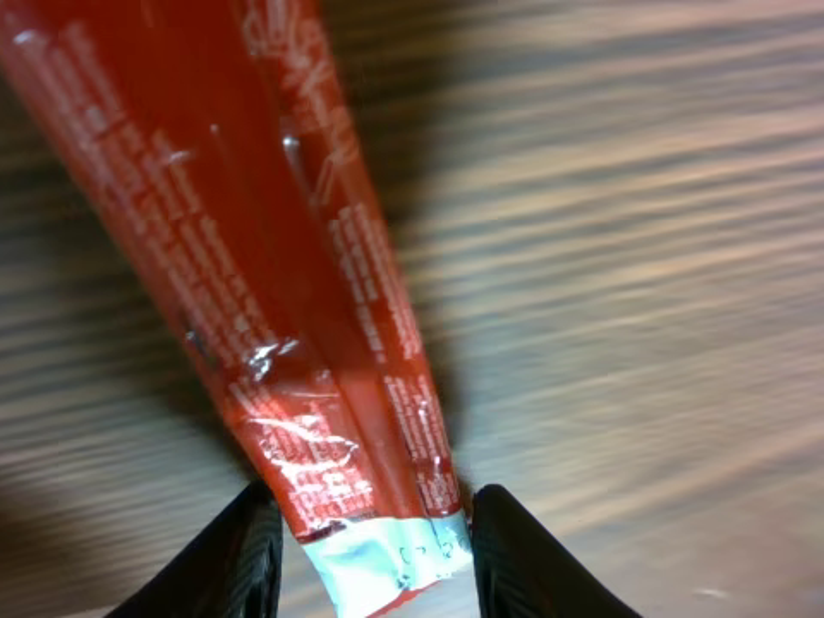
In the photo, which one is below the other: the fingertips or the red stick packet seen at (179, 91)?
the fingertips
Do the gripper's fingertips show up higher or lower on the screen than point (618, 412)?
lower
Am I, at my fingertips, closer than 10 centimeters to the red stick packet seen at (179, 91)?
yes
